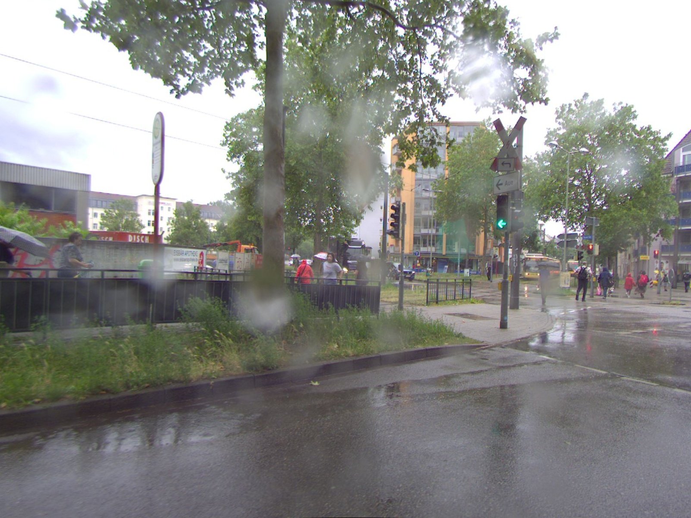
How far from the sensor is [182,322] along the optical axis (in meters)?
6.05

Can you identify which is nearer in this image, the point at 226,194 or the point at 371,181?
the point at 226,194

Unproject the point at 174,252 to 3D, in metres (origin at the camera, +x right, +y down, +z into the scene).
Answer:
(-8.35, -0.30, 21.06)

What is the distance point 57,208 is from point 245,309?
18441 mm

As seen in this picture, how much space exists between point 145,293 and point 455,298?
1326 centimetres

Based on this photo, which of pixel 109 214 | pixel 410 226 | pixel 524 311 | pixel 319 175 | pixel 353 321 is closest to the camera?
pixel 353 321

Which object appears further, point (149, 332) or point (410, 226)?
point (410, 226)

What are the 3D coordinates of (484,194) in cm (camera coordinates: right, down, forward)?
(346, -155, 1051)

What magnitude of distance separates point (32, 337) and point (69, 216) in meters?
18.1

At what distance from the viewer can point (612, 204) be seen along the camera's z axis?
1306 inches

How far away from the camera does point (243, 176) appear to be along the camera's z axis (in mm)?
27424

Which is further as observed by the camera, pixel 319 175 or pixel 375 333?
pixel 319 175

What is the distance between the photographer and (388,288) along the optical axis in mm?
21948

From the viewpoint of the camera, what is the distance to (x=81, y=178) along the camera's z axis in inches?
817

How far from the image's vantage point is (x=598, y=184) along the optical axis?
34.6 metres

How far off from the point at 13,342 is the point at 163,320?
219 cm

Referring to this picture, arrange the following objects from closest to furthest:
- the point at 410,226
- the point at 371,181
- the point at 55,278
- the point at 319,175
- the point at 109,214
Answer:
the point at 55,278
the point at 319,175
the point at 371,181
the point at 109,214
the point at 410,226

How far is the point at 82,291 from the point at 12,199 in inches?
668

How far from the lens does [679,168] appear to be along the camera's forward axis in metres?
44.8

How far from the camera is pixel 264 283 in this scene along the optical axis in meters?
6.76

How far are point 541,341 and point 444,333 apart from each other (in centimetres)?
1188

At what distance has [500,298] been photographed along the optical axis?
1030cm

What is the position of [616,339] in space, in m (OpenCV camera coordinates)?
(5.63, 1.61, 8.70)
